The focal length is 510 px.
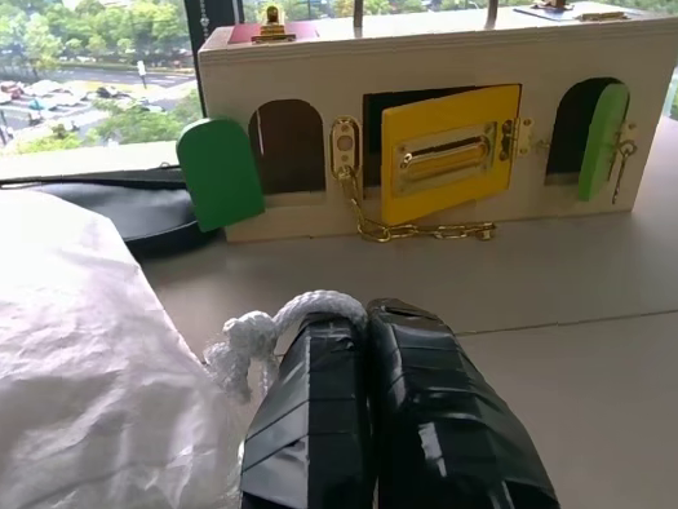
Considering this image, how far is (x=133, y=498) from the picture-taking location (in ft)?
0.367

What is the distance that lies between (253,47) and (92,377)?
0.724 feet

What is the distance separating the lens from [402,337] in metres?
0.077

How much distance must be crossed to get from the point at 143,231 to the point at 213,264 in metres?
0.048

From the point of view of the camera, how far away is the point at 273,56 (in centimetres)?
29.2

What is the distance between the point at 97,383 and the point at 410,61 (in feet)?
0.829

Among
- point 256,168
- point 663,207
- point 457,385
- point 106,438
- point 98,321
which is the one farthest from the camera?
point 663,207

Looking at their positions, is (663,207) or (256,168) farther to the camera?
(663,207)

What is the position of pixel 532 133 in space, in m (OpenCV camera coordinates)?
(0.125, -0.078, 0.339)

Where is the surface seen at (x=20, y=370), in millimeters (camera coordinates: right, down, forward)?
(-82, 30, 124)

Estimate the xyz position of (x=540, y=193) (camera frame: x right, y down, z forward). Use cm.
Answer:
(14.0, -4.2, 36.4)

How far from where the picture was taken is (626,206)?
38.2 centimetres

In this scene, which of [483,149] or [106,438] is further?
[483,149]

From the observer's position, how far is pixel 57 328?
0.142 m

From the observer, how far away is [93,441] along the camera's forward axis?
117 mm

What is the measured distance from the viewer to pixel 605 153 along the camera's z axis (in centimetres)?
34.4

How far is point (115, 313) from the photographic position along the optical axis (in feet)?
0.525

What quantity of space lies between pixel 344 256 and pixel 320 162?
0.063 m

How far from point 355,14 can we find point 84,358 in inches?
11.32

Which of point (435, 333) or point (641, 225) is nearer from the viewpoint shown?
point (435, 333)

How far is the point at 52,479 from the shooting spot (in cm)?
10.8

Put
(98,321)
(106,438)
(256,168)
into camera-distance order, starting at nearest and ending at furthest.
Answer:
(106,438)
(98,321)
(256,168)

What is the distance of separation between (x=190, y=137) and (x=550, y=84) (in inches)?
8.74
